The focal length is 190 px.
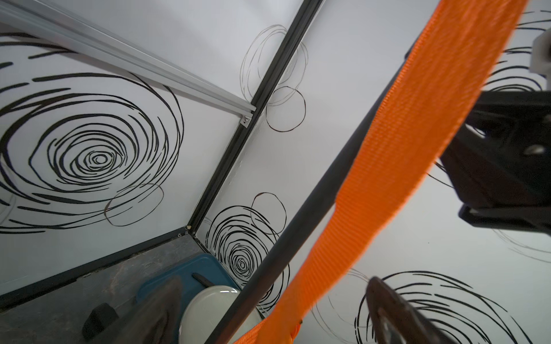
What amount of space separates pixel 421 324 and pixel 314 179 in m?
0.448

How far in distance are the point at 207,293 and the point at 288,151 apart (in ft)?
1.294

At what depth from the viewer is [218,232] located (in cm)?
65.2

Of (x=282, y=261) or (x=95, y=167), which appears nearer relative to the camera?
(x=282, y=261)

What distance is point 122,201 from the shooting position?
41.0 cm

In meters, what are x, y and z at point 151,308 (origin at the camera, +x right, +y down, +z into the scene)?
(-0.046, 0.047, 0.071)

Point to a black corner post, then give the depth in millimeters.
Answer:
(238,134), 565 millimeters

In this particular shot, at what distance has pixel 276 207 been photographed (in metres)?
0.557

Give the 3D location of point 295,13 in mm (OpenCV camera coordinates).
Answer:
(53, -369, 469)

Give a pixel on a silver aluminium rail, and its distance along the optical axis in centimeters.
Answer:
(128, 56), 25.0 centimeters

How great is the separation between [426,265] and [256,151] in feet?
1.582

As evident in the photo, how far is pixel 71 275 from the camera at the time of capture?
391 mm

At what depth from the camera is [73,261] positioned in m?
0.395

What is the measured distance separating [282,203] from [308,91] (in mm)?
294

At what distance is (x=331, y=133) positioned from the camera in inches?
19.05

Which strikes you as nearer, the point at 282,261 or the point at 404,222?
the point at 282,261

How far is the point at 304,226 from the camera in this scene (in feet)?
0.565

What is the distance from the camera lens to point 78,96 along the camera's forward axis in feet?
0.846

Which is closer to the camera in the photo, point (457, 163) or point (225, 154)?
point (457, 163)
